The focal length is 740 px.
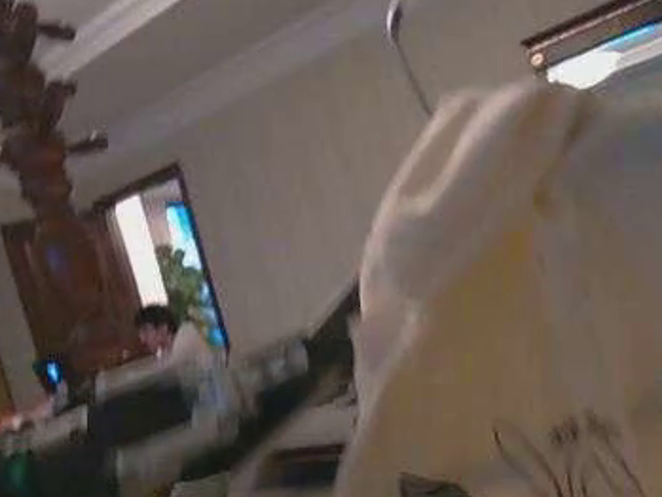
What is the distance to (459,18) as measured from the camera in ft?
12.525

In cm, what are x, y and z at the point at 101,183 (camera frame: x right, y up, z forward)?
(-166.7, 47.2, 538.3)

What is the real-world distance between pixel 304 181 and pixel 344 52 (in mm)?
749

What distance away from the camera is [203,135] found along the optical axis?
480.5 centimetres

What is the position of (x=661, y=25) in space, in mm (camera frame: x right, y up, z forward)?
(1380, 926, 3311)

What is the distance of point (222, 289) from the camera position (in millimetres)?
4882

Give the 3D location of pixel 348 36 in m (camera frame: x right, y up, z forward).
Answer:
(0.087, 1.133, 4.165)

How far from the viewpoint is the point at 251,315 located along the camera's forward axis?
477.8 cm

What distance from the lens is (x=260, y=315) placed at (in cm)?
473.7

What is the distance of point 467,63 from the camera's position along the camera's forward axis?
3826 millimetres

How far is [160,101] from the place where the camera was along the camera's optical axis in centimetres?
493.7

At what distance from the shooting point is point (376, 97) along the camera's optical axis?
411.6 cm

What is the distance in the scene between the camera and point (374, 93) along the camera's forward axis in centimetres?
412.0

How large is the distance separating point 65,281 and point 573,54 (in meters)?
3.046

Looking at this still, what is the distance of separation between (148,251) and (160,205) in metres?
0.368
